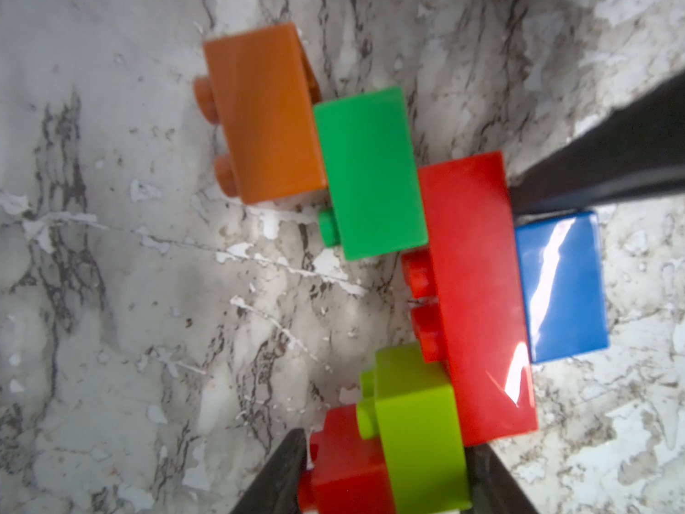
Checking: how far is pixel 644,48 from my camera right now, in meters? Reply in plain English.
Measured from the camera, pixel 644,48 is 0.084 m away.
Where in the image do you see the worktop, and how far from the camera (in meters)?
78,272, 0.110 m
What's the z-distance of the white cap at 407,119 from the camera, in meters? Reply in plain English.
I can't tell, because I don't see any white cap.
Say which is more distant from the camera: pixel 28,492 or pixel 547,151. Reply in plain English.
Between pixel 28,492 and pixel 547,151, the more distant from the lens is pixel 28,492.
